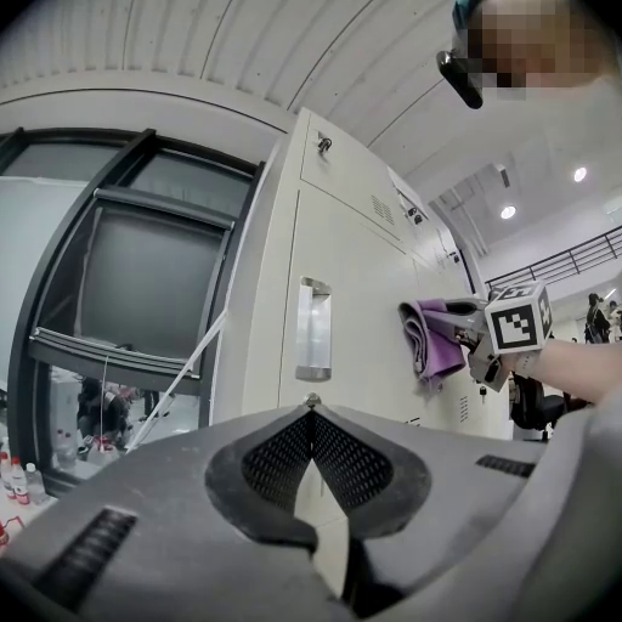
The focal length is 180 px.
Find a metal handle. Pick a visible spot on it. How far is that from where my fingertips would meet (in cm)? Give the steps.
Where the fingertips would meet: pixel (324, 395), depth ≈ 11.0 cm
Metal handle: pixel (314, 327), depth ≈ 19.1 cm
Forward = object depth − fingertip depth = 19.1 − 11.0 = 8.1 cm
Right of the fingertips ≈ -0.6 cm
Down from the fingertips ≈ -3.6 cm
Total distance = √(forward² + right² + down²) = √(8.1² + (-0.6)² + (-3.6)²) = 8.9 cm
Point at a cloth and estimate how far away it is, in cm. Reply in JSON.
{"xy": [437, 340], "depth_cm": 27.2}
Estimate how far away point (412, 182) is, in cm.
143.8
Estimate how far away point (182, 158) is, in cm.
100.8
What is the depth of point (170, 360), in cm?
65.3
